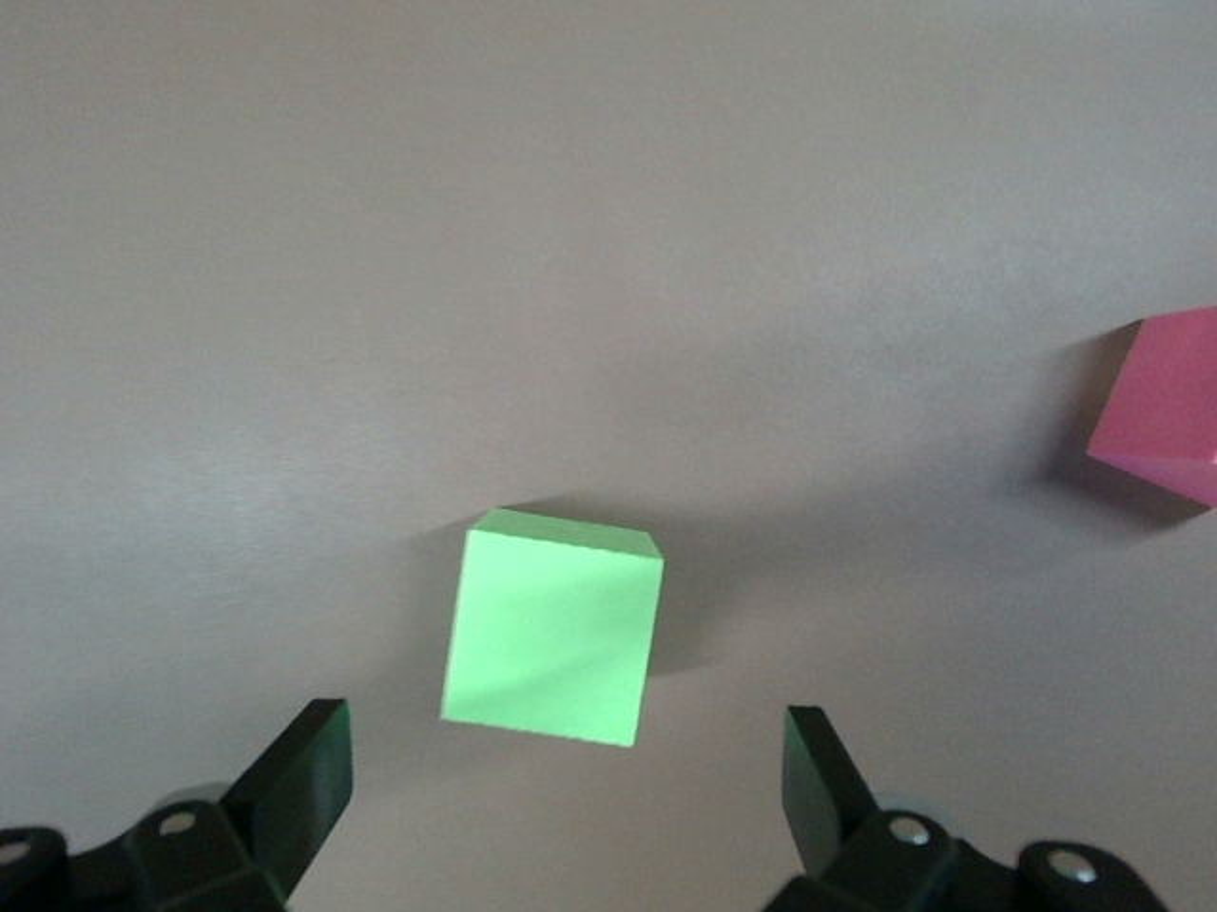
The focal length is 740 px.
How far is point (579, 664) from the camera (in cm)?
22.9
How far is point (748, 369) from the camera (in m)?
0.287
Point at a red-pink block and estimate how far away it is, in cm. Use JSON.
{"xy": [1155, 432], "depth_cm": 26.4}
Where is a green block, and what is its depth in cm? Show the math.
Pixel: (560, 593)
Edge pixels: (457, 611), (650, 641)
Size in the image = sqrt((650 - 457)**2 + (641 - 611)**2) = 195 px
Real size ~ 6.1 cm
Distance = focal length * real size / size in the image = 740 * 6.1 / 195 = 23.1 cm
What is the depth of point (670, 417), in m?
0.287
